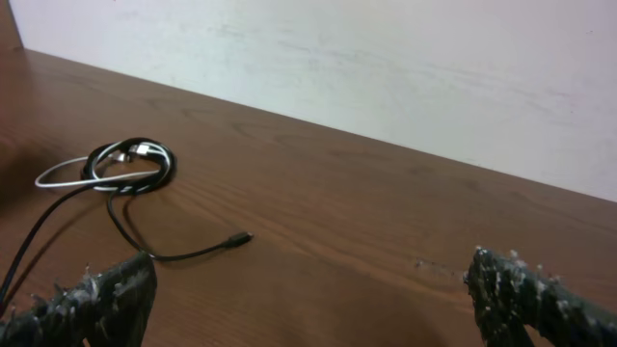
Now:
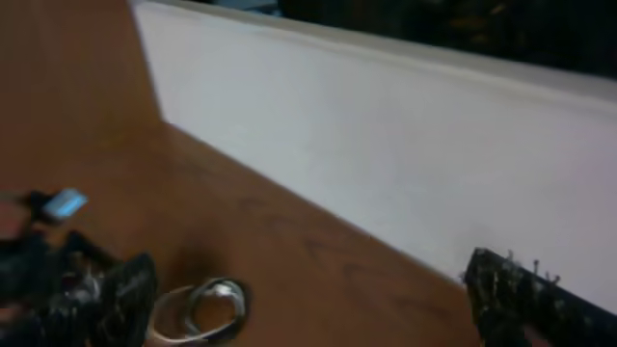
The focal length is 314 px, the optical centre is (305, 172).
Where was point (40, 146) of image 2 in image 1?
out of view
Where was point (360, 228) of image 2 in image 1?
[286, 115]
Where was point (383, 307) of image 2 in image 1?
[324, 158]
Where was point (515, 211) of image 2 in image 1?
[428, 38]
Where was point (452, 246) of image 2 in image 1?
[377, 99]
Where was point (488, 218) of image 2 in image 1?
[406, 54]
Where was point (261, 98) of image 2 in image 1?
out of view
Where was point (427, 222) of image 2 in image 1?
[353, 79]
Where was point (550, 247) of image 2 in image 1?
[458, 66]
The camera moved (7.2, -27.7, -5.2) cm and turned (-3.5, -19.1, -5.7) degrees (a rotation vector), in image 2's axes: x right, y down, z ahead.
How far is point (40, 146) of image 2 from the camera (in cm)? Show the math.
In image 1: out of view, so can't triangulate
Estimated depth ≈ 83.2 cm
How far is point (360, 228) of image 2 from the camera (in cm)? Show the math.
In image 1: (286, 115)
Lens distortion: small
Corrected for the turn = (286, 115) rotated by (3.5, 19.1, 5.7) degrees = (400, 96)
Disparity in y = 96 - 228 = -132 px
Pixels from centre = 96 - 172 = -76 px
Depth = (focal length * move down - pixels from centre * move ahead) / disparity = (314 * (-27.7) - (-76) * (-5.2)) / (-132) = (-8697.8 - 395.2) / (-132) = -9093 / (-132) = 68.9 cm
